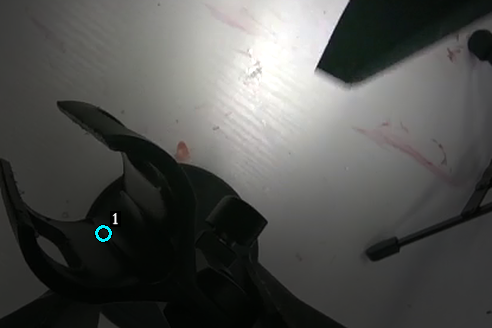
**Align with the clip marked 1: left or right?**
Left.

